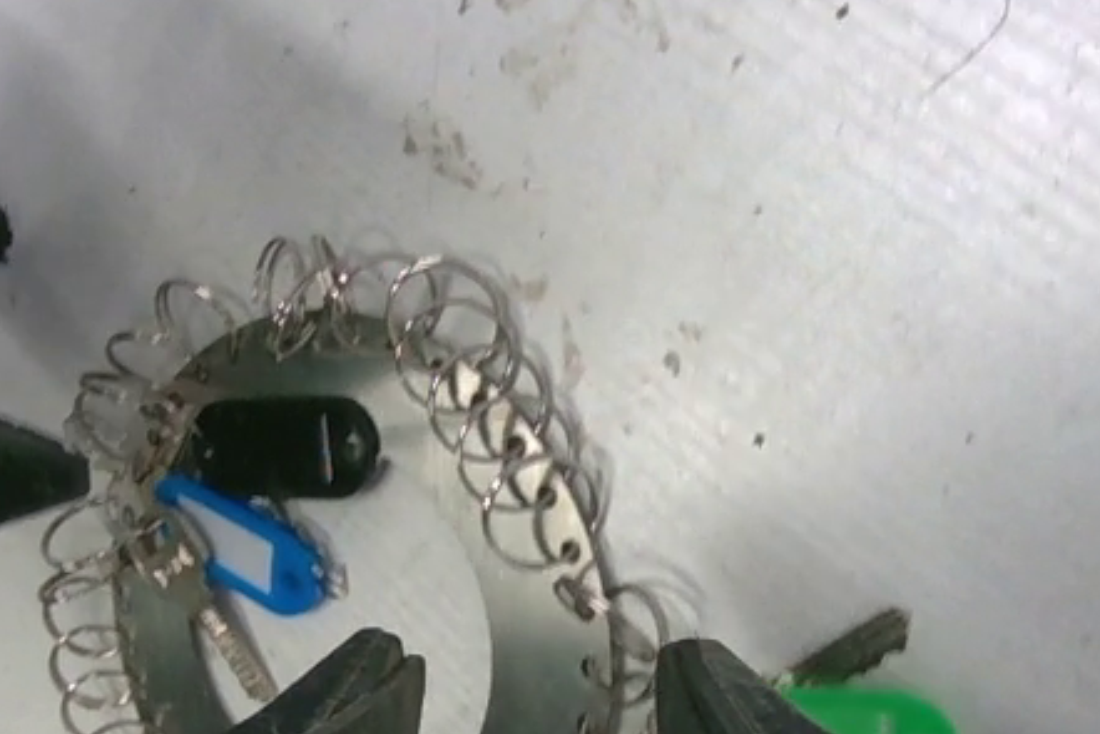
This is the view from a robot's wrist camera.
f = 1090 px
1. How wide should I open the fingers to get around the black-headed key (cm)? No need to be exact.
2 cm
